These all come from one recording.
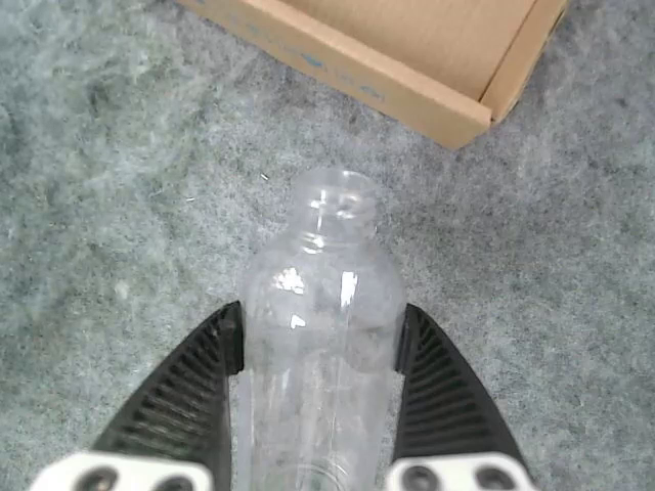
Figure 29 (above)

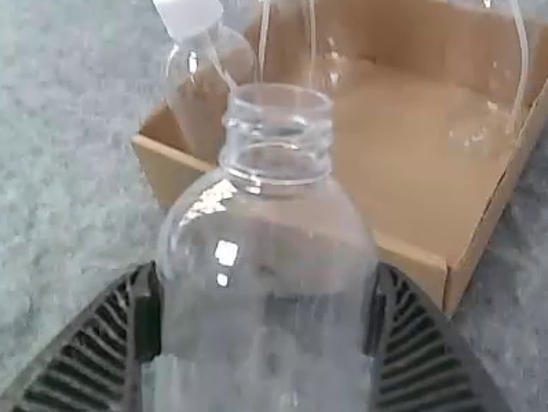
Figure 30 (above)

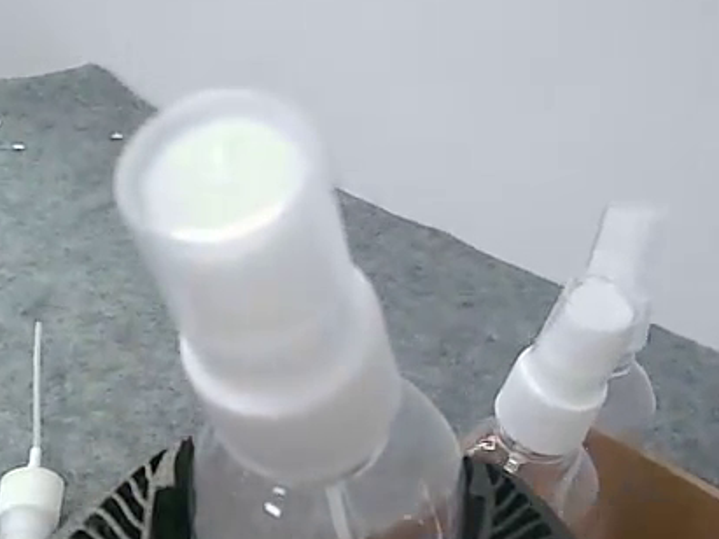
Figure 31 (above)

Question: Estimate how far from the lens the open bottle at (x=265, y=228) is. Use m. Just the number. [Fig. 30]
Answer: 0.117

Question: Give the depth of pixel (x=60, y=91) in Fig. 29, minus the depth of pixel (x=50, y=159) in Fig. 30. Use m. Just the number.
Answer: -0.159

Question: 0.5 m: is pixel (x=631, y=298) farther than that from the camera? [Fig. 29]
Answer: no

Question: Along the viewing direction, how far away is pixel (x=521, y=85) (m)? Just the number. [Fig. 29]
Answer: 0.141

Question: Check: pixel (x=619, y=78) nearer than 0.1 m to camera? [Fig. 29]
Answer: no

